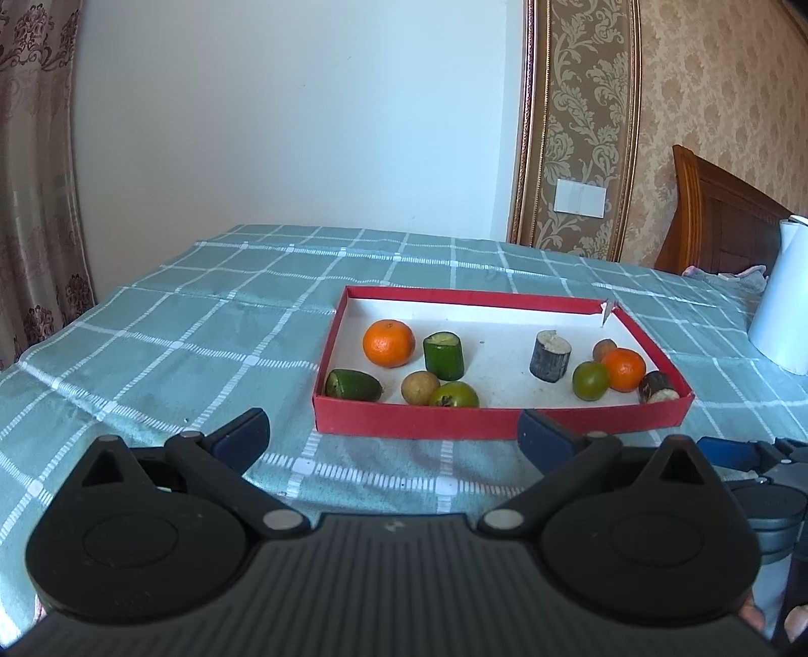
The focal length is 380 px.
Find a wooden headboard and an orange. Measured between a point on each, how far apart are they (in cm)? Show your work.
Wooden headboard: at (708, 227), depth ≈ 91.8 cm
Orange: at (388, 343), depth ≈ 31.2 cm
Gap across the image ≈ 113.1 cm
Depth gap = 91.8 − 31.2 = 60.6 cm
Distance = √(gap across the image² + depth gap²) = √(113.1² + 60.6²) = 128.3 cm
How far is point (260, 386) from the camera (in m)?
0.291
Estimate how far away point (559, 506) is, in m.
0.064
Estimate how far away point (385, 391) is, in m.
0.294
